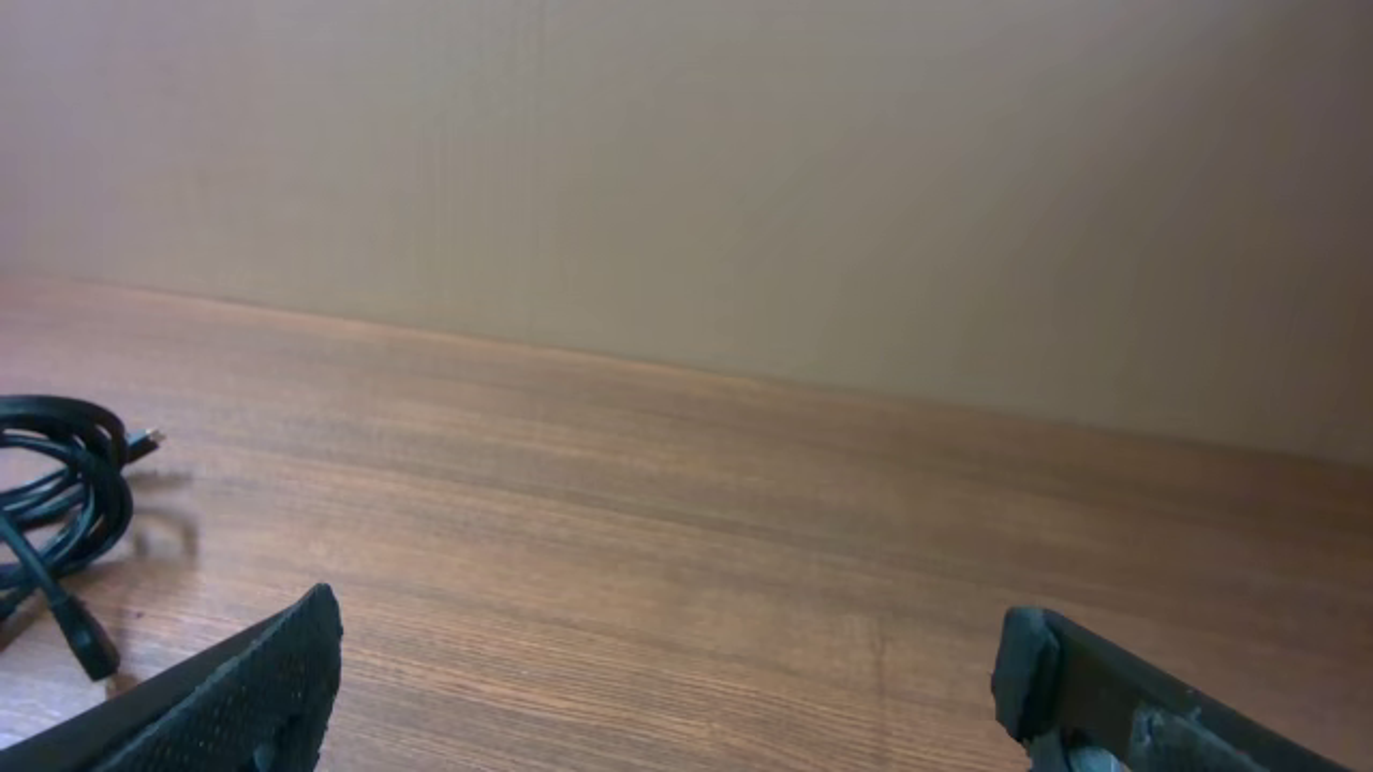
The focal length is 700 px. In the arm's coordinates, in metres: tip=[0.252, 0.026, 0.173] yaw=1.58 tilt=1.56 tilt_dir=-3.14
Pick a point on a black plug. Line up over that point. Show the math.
Black plug: at (93, 646)
Going straight down, the gripper lands: below the picture
Error right in the picture ≈ -0.226 m
Error up in the picture ≈ 0.138 m
Picture right, in the arm's axes = (cos(yaw), sin(yaw)) = (cos(1.58), sin(1.58)) = (-0.009, 1.000)
Picture up, in the arm's axes = (-sin(yaw), cos(yaw)) = (-1.000, -0.009)
Move = error right × picture right + error up × picture up = -0.226 × (-0.009, 1.000) + 0.138 × (-1.000, -0.009) = (-0.136, -0.227) m
Target = tip + move = (0.252, 0.026) + (-0.136, -0.227) = (0.116, -0.201) m
Distance to move = √((-0.136)² + (-0.227)²) = 0.265 m
Lined up before the move (within 0.02 m)? 0.265 ≥ 0.02, so no
